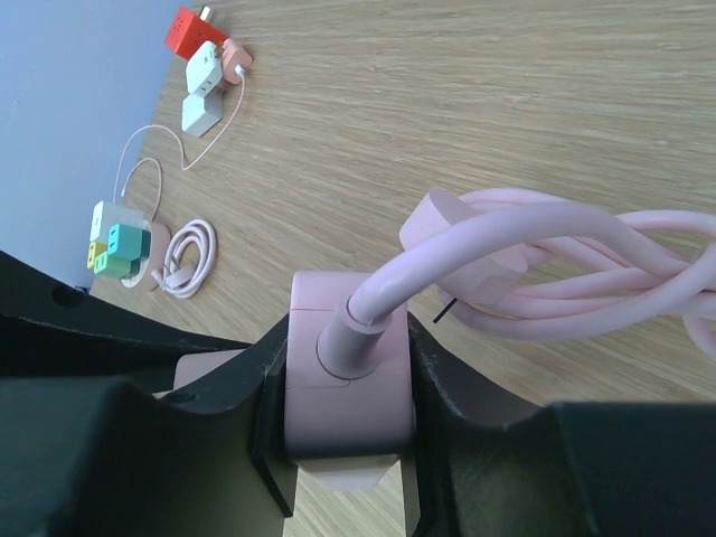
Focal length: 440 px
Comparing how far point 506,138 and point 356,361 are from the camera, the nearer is point 356,361.
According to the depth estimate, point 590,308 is 12.9 cm from the camera.
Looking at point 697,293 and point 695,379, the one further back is point 695,379.
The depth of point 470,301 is 12.8 cm.
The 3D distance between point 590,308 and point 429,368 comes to 6.5 cm.
